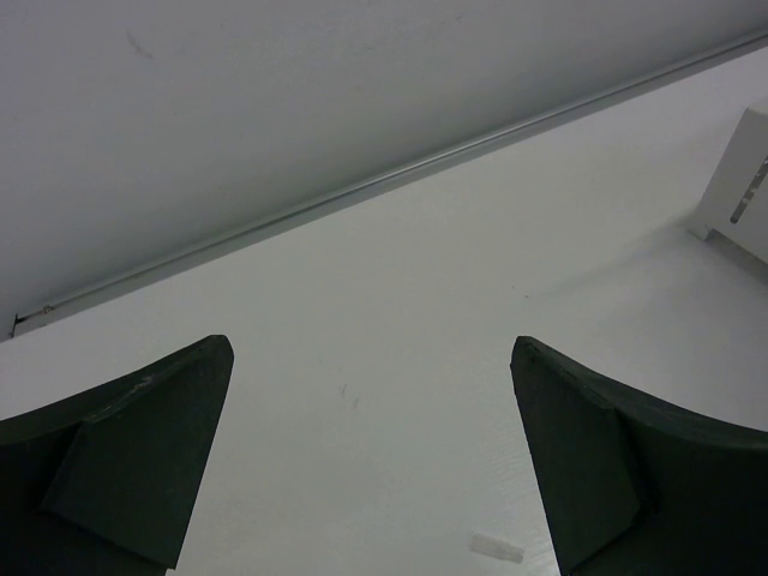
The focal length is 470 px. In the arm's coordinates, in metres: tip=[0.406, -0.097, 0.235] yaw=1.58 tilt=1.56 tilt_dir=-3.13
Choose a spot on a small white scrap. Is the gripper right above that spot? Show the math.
Small white scrap: at (481, 545)
Going straight down, the gripper lands at: (441, 521)
Gap right in the image: about 0.026 m
Gap up in the image: about -0.016 m
Image right, in the arm's axes = (cos(yaw), sin(yaw)) = (cos(1.58), sin(1.58)) = (-0.009, 1.000)
Image up, in the arm's axes = (-sin(yaw), cos(yaw)) = (-1.000, -0.009)
Move = gap right * image right + gap up * image up = 0.026 * (-0.009, 1.000) + (-0.016) * (-1.000, -0.009) = (0.016, 0.026) m
New position = tip + move = (0.406, -0.097) + (0.016, 0.026) = (0.422, -0.071) m
Length of the move = sqrt(0.016^2 + 0.026^2) = 0.031 m
Lined up (within 0.02 m)? 0.031 >= 0.02, so no
